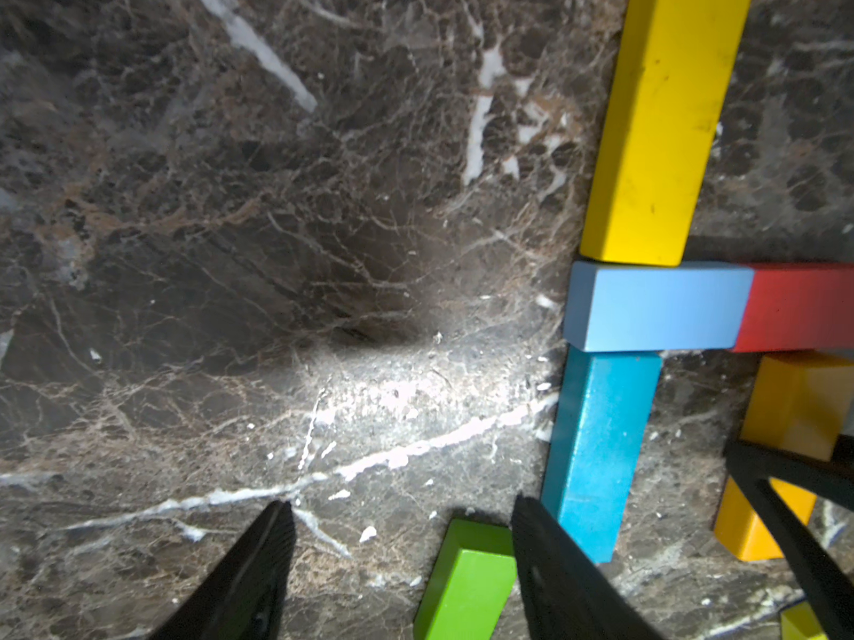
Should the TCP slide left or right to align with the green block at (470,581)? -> right
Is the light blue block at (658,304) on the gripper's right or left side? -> right
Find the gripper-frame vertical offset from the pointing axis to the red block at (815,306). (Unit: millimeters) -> 29 up
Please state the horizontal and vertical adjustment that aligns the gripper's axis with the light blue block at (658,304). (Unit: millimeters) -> 91 right, then 33 up
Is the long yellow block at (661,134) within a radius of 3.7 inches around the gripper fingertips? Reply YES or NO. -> NO.
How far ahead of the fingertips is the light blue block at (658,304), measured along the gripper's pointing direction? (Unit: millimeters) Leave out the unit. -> 50
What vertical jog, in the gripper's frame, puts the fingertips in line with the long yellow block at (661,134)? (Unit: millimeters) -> 83 up
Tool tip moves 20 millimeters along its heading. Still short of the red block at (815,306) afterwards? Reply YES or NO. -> YES.
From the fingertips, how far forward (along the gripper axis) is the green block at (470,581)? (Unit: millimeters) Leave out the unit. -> 24
